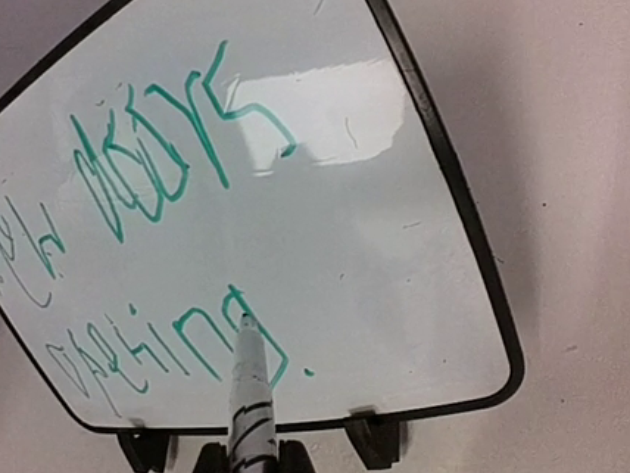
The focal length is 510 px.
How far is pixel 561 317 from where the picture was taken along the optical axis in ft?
0.725

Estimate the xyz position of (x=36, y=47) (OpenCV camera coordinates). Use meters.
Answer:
(-0.364, -0.248, 0.564)

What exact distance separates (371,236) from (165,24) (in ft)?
0.341

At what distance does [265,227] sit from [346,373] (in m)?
0.075

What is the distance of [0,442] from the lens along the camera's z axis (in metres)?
0.411

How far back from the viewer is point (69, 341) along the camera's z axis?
0.274 m

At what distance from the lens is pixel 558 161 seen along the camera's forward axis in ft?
0.828

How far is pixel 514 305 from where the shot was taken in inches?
9.28

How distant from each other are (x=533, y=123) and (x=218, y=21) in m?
0.197

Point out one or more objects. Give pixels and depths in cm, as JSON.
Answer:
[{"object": "white marker", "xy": [253, 417], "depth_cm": 10.0}, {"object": "whiteboard", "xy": [384, 248], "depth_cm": 18.1}]

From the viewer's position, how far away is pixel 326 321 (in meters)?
0.205

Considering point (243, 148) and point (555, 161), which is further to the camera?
point (555, 161)

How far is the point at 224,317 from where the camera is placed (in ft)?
0.727

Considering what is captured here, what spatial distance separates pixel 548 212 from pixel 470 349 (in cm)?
9.8

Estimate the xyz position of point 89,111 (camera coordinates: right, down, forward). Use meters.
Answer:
(-0.092, -0.051, 0.189)

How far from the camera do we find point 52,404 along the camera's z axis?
0.392 meters

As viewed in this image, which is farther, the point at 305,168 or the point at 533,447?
the point at 533,447

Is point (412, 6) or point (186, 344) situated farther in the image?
point (412, 6)
